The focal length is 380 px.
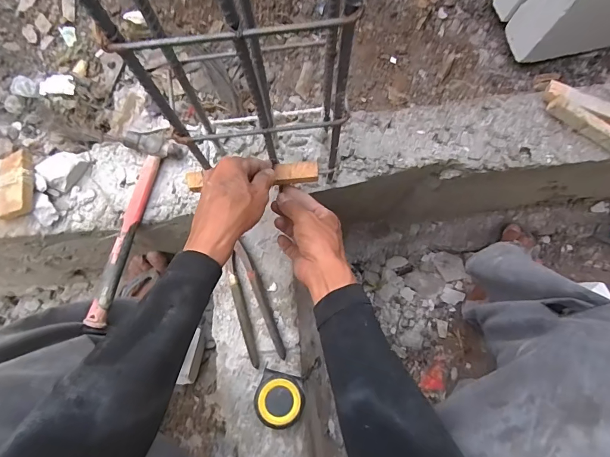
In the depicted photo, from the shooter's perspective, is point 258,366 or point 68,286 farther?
point 68,286

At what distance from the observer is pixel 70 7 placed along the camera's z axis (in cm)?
86.1

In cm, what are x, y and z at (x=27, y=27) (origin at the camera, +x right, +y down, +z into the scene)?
(-61.7, -44.7, 84.9)

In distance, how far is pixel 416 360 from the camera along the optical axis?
0.85 meters

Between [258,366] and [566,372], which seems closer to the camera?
[566,372]

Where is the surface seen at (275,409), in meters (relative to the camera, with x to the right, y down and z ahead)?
(-0.040, 0.244, 0.513)

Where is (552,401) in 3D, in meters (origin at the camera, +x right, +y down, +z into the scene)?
(0.228, 0.160, 0.352)

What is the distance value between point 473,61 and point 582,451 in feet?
2.63

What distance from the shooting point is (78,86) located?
83.1 cm

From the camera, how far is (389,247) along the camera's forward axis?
2.933ft

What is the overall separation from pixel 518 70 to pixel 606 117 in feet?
1.02

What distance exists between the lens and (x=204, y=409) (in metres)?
0.82

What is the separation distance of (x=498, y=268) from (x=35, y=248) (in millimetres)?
786

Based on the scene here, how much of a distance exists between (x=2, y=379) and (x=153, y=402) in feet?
0.47

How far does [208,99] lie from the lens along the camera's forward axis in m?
0.84

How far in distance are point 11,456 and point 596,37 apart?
110.2cm

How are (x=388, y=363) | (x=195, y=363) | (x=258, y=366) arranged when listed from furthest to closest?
(x=195, y=363) > (x=258, y=366) > (x=388, y=363)

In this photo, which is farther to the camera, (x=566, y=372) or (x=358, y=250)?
(x=358, y=250)

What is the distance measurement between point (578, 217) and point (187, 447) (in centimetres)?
99.9

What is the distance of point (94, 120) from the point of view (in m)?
0.81

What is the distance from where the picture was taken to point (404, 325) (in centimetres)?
87.0

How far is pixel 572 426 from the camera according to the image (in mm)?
338

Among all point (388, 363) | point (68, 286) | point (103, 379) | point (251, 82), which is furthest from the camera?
point (68, 286)
